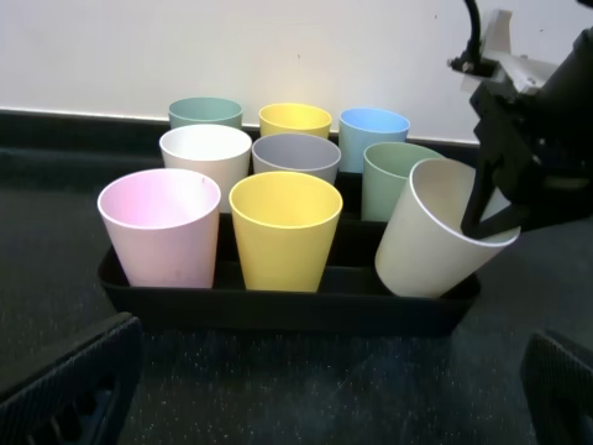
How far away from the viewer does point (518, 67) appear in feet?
0.735

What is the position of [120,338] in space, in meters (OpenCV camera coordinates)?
(-0.042, 0.028, 0.098)

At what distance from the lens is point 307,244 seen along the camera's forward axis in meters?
0.249

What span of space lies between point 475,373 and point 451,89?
1.084ft

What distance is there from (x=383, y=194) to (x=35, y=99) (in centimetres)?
43.3

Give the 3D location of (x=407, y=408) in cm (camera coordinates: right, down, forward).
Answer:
(6.8, 11.4, 24.1)

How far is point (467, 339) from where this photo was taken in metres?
0.290

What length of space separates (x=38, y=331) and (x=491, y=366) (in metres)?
0.309

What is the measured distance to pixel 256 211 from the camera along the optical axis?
294 millimetres

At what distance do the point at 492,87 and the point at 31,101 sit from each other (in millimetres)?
510

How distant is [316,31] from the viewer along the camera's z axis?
0.430 meters

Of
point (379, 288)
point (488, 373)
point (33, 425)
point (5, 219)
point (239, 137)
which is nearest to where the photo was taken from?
point (33, 425)

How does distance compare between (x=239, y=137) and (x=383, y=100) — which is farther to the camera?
(x=383, y=100)

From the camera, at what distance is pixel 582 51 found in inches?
6.95

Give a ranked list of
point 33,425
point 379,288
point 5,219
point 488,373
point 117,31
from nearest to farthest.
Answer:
point 33,425, point 488,373, point 379,288, point 5,219, point 117,31

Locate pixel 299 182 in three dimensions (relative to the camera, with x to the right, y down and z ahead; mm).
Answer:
(3, -29, 294)

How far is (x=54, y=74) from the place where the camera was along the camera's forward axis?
46.9 cm

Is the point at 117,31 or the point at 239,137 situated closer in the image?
the point at 239,137

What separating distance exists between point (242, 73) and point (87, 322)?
30.6cm

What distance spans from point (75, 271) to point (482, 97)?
320 millimetres

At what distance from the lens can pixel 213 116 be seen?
427 millimetres

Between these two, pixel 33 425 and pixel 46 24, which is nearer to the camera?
pixel 33 425

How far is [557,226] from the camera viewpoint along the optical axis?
435 millimetres
